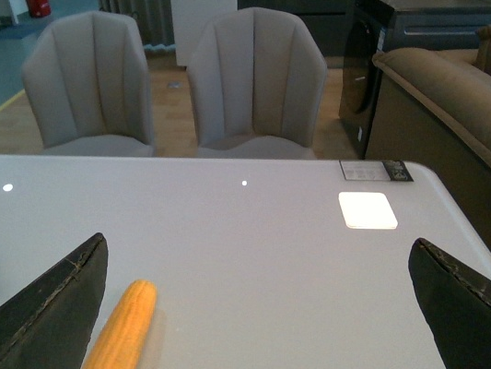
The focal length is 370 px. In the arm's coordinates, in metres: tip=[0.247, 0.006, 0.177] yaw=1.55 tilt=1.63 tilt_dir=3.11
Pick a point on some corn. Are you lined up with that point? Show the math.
Corn: at (119, 336)
Spot straight below the gripper: below the picture
Offset right in the picture ≈ -0.132 m
Offset up in the picture ≈ 0.188 m
Picture right, in the arm's axes = (cos(yaw), sin(yaw)) = (cos(1.55), sin(1.55)) = (0.021, 1.000)
Picture up, in the arm's axes = (-sin(yaw), cos(yaw)) = (-1.000, 0.021)
Move = offset right × picture right + offset up × picture up = -0.132 × (0.021, 1.000) + 0.188 × (-1.000, 0.021) = (-0.191, -0.128) m
New position = tip + move = (0.247, 0.006) + (-0.191, -0.128) = (0.056, -0.122) m
Distance to move = √((-0.191)² + (-0.128)²) = 0.230 m
Lined up (within 0.02 m)? 0.230 ≥ 0.02, so no
